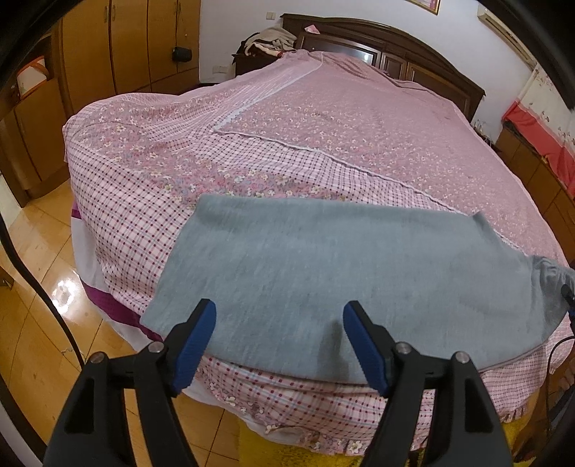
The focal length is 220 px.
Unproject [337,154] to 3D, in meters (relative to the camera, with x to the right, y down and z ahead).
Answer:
(0.084, -0.127, 0.280)

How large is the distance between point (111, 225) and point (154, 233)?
0.043 metres

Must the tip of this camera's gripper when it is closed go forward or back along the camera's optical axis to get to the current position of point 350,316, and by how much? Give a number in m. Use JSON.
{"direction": "back", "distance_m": 0.026}

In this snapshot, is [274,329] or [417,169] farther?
[417,169]

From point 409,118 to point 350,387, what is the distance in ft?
2.466

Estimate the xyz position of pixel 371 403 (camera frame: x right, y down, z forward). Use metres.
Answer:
(0.063, 0.107, 0.111)

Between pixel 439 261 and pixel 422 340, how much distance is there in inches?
3.33

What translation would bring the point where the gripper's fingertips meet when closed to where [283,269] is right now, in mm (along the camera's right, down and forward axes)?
(4, -18, 23)

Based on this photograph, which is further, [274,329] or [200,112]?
[200,112]

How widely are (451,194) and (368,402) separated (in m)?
0.338

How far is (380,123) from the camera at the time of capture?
1.360ft

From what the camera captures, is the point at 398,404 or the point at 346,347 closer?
the point at 398,404

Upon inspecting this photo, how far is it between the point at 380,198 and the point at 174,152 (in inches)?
9.86

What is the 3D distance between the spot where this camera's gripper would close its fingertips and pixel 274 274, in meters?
0.025

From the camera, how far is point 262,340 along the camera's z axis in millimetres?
123

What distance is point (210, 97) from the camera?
0.386 m

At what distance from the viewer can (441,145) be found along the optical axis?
0.425 metres

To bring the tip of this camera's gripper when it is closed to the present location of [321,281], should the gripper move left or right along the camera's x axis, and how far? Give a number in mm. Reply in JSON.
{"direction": "right", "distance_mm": 30}

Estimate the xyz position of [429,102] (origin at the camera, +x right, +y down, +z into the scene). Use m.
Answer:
(1.070, -1.007, 1.026)

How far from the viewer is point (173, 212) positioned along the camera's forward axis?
17.7 centimetres

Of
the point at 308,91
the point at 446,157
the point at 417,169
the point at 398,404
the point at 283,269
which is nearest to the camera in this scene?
the point at 398,404

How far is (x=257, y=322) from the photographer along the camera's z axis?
0.130 metres

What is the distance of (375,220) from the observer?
0.635 feet

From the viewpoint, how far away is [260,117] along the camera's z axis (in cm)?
33.2

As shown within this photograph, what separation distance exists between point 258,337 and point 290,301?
3.1 centimetres

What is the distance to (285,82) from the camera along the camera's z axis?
57.2 centimetres

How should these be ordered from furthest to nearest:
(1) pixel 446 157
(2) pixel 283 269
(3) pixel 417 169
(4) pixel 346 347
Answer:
(1) pixel 446 157
(3) pixel 417 169
(2) pixel 283 269
(4) pixel 346 347
